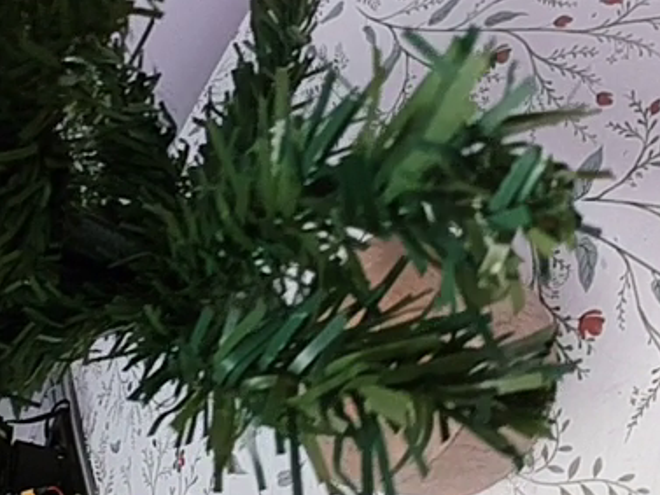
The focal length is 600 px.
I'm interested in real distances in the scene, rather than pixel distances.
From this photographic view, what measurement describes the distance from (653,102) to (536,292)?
98 mm

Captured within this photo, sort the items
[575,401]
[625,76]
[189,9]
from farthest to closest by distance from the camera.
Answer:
1. [189,9]
2. [625,76]
3. [575,401]

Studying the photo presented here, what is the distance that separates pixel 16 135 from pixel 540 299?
0.20m

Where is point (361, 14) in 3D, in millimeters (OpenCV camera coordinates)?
(25, -185, 450)

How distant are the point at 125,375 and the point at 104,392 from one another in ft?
0.19

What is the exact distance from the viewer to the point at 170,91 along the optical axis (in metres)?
0.72

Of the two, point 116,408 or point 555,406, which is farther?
point 116,408

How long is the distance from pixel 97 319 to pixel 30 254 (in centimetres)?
2.8

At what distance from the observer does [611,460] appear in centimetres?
18.8

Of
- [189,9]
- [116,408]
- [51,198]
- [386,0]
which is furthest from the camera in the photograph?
[189,9]

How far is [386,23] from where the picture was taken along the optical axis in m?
0.42

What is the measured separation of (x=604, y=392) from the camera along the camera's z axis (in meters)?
0.20

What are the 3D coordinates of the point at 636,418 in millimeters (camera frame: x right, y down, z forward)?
(110, 60, 187)

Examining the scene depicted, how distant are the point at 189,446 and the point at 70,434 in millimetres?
288

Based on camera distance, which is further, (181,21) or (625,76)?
(181,21)

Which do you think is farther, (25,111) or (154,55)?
(154,55)

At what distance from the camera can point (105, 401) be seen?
1.885 feet

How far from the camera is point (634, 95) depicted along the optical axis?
0.23 meters

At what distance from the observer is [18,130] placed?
112mm

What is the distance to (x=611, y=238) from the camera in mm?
223

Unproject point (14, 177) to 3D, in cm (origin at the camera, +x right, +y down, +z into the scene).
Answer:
(-6.7, -1.6, 11.4)

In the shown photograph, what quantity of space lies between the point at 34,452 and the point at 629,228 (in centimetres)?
60.1

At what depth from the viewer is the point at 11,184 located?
0.11 meters
